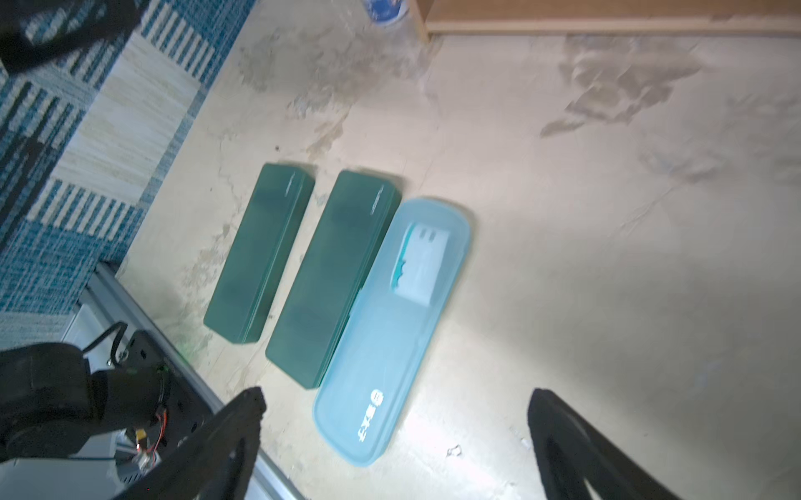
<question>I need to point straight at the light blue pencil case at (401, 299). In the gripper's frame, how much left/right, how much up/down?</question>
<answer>right 0.4 cm, down 5.9 cm</answer>
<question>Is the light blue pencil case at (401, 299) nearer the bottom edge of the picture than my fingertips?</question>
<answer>no</answer>
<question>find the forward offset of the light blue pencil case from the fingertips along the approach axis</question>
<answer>13.9 cm</answer>
